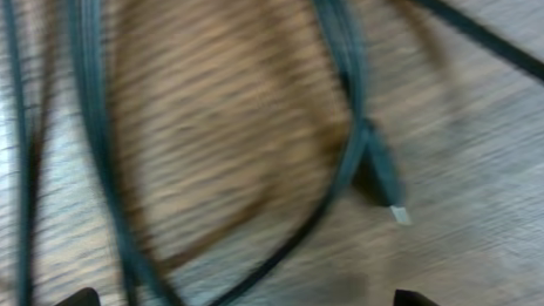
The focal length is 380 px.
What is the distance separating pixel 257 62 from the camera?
3.56 inches

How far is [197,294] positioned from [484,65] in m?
0.094

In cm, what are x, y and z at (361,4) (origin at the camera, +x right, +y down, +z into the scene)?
(2.0, -3.4, 8.9)

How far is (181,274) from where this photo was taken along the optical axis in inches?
4.02

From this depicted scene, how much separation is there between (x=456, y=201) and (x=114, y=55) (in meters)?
0.093

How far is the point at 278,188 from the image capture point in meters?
0.098

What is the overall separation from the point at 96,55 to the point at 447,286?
0.360ft

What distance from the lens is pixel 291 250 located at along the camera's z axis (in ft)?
0.334

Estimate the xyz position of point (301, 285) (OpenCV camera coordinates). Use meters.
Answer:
(0.008, 0.037, 0.104)

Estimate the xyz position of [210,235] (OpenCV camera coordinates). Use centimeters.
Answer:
(-1.6, 2.2, 10.0)

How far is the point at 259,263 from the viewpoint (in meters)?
0.102

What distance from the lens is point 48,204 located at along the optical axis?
96 mm

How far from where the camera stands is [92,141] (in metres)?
0.093

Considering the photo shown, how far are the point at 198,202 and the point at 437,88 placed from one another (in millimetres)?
65

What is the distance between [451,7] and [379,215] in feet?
0.171

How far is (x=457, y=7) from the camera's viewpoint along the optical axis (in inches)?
3.54

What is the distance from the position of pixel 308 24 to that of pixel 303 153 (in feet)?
0.100

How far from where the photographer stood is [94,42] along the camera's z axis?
88 mm
